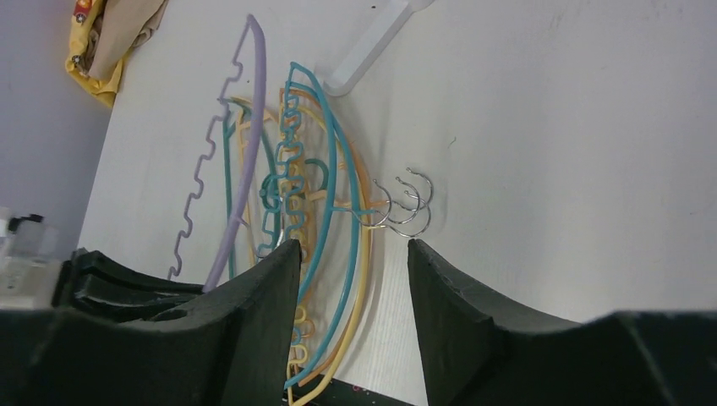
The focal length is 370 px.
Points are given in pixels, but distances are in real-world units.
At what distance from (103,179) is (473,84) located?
73.8 cm

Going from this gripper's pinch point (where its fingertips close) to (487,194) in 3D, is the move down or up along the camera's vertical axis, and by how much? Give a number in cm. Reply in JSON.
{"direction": "up", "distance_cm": 2.7}

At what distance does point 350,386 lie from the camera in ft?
1.49

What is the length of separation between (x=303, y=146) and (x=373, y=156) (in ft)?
0.38

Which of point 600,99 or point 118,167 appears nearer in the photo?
point 600,99

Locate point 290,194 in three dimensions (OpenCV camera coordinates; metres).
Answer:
(-0.089, -0.013, 0.492)

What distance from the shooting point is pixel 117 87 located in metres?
0.78

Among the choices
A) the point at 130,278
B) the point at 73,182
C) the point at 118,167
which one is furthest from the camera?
the point at 73,182

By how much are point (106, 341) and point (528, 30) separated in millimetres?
505

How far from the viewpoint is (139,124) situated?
729 millimetres

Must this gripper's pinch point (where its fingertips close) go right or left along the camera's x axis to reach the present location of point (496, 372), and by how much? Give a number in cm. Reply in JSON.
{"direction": "right", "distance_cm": 2.3}

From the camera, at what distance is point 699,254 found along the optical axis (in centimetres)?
32.7

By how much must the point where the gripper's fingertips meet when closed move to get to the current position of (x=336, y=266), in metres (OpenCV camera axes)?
(-0.024, 0.066, 0.333)

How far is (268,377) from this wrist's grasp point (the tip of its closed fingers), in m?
0.06

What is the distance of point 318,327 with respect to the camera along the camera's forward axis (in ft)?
1.57

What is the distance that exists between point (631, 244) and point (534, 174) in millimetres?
111

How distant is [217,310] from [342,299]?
14.65 inches

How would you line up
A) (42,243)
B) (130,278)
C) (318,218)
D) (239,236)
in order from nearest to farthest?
1. (42,243)
2. (130,278)
3. (318,218)
4. (239,236)

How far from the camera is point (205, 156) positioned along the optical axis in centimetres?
62.9

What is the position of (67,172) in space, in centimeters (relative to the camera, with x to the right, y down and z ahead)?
(-62.5, -7.0, 78.1)

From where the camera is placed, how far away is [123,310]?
312mm

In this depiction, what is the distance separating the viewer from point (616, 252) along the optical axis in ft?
1.16

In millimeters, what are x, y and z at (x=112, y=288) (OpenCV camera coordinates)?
(-211, 72, 313)

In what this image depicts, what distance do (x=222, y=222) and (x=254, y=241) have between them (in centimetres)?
7.5

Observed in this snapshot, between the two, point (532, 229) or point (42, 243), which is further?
point (532, 229)

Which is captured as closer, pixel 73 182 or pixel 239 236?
pixel 239 236

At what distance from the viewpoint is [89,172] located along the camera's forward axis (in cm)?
81.7
